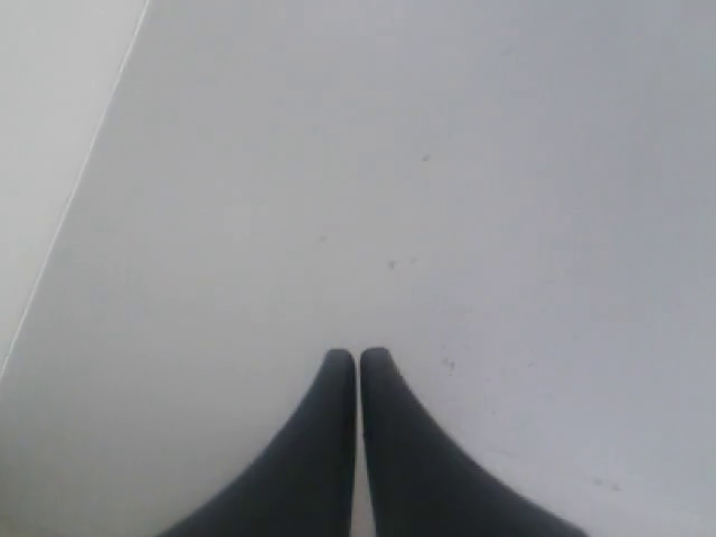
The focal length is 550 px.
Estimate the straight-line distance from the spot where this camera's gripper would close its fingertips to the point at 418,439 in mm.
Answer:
37

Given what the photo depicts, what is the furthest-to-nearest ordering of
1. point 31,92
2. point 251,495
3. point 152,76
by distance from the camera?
point 152,76, point 31,92, point 251,495

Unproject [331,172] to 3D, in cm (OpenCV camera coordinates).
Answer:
(-2.9, -8.6, 66.7)

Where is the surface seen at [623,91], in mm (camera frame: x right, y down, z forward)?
(311, -177, 645)

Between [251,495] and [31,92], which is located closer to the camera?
[251,495]

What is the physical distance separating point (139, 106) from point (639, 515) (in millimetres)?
758

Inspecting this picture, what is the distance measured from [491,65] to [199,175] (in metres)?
0.377

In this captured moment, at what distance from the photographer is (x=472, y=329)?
641 mm

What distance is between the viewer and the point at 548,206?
2.107 feet

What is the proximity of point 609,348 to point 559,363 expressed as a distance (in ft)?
0.186

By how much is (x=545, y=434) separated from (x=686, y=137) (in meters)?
0.376

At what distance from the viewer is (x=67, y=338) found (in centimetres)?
67.0

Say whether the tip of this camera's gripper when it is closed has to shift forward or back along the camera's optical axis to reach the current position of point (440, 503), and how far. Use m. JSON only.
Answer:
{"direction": "back", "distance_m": 0.055}

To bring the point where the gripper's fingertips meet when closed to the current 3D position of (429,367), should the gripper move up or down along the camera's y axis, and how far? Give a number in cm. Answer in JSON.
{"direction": "down", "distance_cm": 11.2}

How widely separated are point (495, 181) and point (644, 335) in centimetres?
23.9

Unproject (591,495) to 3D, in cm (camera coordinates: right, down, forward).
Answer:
(26.2, 28.0, 62.0)

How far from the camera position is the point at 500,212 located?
2.122 ft

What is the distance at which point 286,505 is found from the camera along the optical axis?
0.064 meters

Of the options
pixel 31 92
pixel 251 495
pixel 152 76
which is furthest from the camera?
pixel 152 76

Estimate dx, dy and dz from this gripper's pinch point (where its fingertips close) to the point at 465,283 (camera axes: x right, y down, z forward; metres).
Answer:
(0.127, 0.015, 0.525)

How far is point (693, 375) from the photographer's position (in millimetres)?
621

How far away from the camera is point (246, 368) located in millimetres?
656

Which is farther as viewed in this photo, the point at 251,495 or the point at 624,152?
the point at 624,152

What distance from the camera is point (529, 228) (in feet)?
2.108

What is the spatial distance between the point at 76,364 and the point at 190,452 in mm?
174

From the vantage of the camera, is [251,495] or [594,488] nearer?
[251,495]

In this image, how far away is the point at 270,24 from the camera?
2.258 feet
